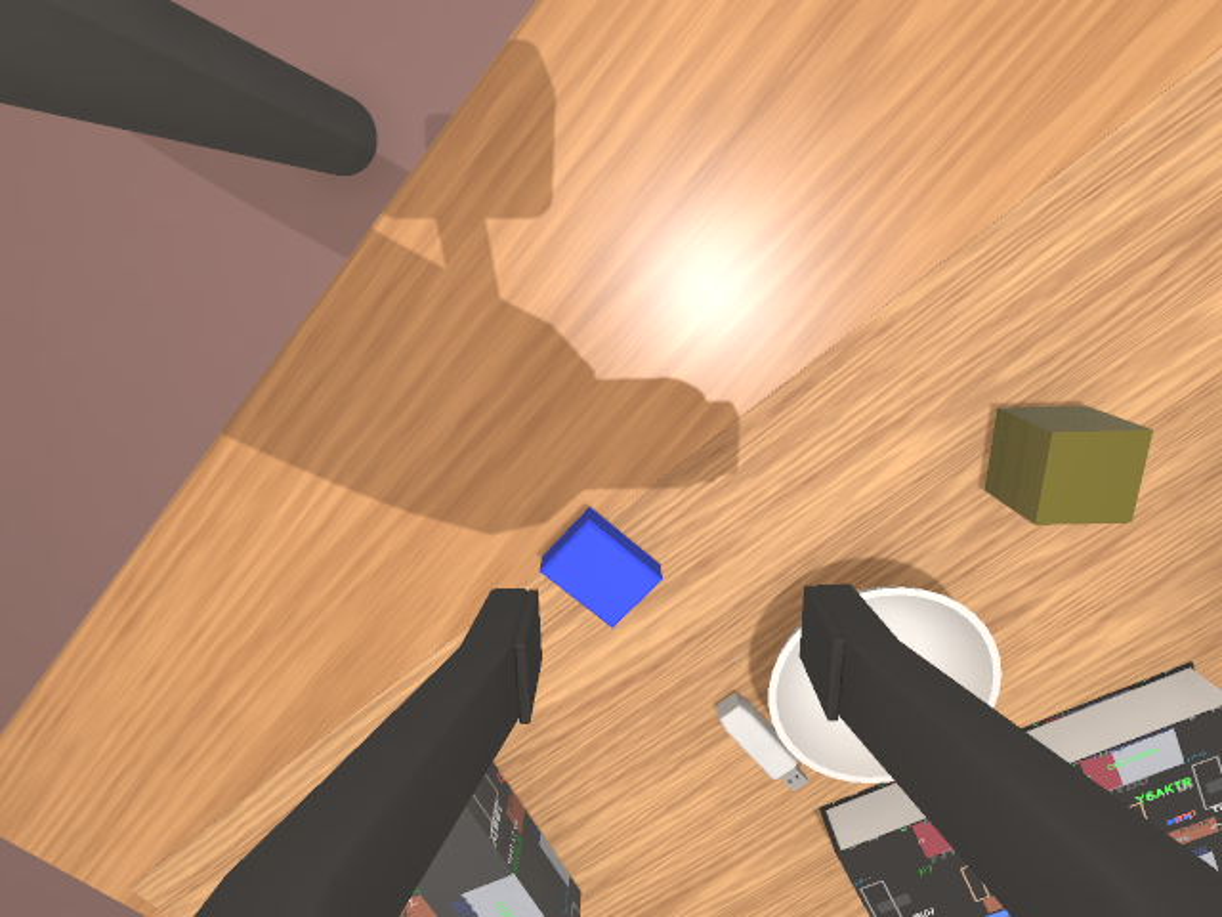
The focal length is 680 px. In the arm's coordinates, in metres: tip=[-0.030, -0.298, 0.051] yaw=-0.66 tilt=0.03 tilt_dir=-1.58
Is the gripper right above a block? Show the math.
Block: pixel (600, 568)
Going straight down, the gripper lands at: (646, 470)
Offset right in the picture ≈ -0.018 m
Offset up in the picture ≈ -0.033 m
Picture right, in the arm's axes = (cos(yaw), sin(yaw)) = (cos(-0.66), sin(-0.66)) = (0.790, -0.613)
Picture up, in the arm's axes = (-sin(yaw), cos(yaw)) = (0.613, 0.790)
Move = offset right * picture right + offset up * picture up = -0.018 * (0.790, -0.613) + (-0.033) * (0.613, 0.790) = (-0.034, -0.015) m
Target = tip + move = (-0.030, -0.298) + (-0.034, -0.015) = (-0.064, -0.313) m
Length of the move = sqrt((-0.034)^2 + (-0.015)^2) = 0.037 m
Lined up (within 0.02 m)? 0.037 >= 0.02, so no
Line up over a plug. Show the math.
Plug: pixel (760, 740)
Going straight down, the gripper lands at: (646, 470)
Offset right in the picture ≈ 0.047 m
Offset up in the picture ≈ -0.116 m
Picture right, in the arm's axes = (cos(yaw), sin(yaw)) = (cos(-0.66), sin(-0.66)) = (0.790, -0.613)
Picture up, in the arm's axes = (-sin(yaw), cos(yaw)) = (0.613, 0.790)
Move = offset right * picture right + offset up * picture up = 0.047 * (0.790, -0.613) + (-0.116) * (0.613, 0.790) = (-0.034, -0.120) m
Target = tip + move = (-0.030, -0.298) + (-0.034, -0.120) = (-0.064, -0.418) m
Length of the move = sqrt((-0.034)^2 + (-0.120)^2) = 0.125 m
Lined up already (within 0.02 m)? 0.125 >= 0.02, so no
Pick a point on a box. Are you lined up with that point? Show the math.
Box: pixel (495, 864)
Going straight down, the gripper lands at: (646, 470)
Offset right in the picture ≈ -0.063 m
Offset up in the picture ≈ -0.152 m
Picture right, in the arm's axes = (cos(yaw), sin(yaw)) = (cos(-0.66), sin(-0.66)) = (0.790, -0.613)
Picture up, in the arm's axes = (-sin(yaw), cos(yaw)) = (0.613, 0.790)
Move = offset right * picture right + offset up * picture up = -0.063 * (0.790, -0.613) + (-0.152) * (0.613, 0.790) = (-0.143, -0.081) m
Target = tip + move = (-0.030, -0.298) + (-0.143, -0.081) = (-0.173, -0.379) m
Length of the move = sqrt((-0.143)^2 + (-0.081)^2) = 0.164 m
Lined up (within 0.02 m)? 0.164 >= 0.02, so no
